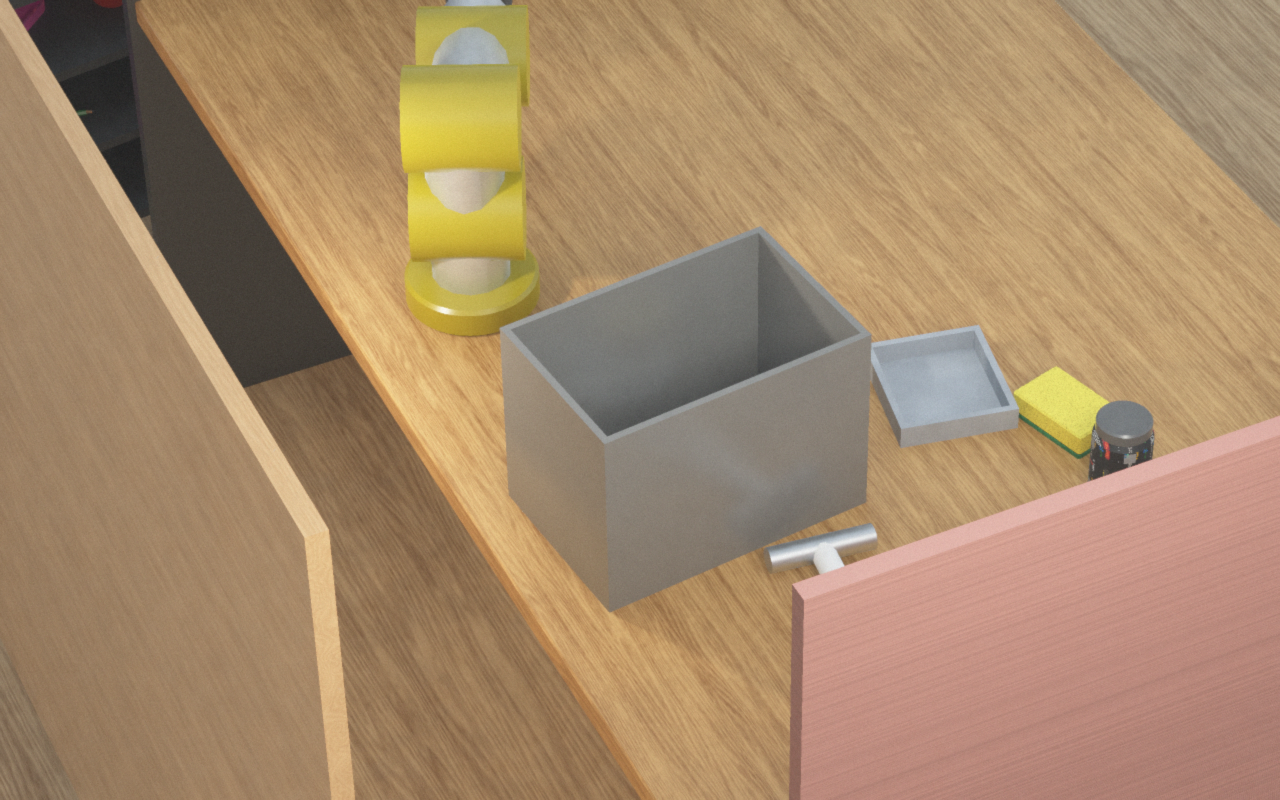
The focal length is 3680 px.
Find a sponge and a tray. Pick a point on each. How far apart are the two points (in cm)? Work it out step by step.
Sponge: pixel (1060, 410), depth ≈ 375.6 cm
Tray: pixel (941, 386), depth ≈ 383.0 cm
Difference in the image plane ≈ 11.8 cm
Depth difference = 383.0 − 375.6 = 7.4 cm
Total distance = √(difference in the image plane² + depth difference²) = √(11.8² + 7.4²) = 13.9 cm
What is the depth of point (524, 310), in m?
3.916
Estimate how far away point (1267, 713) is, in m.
3.206
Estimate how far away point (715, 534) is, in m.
3.605
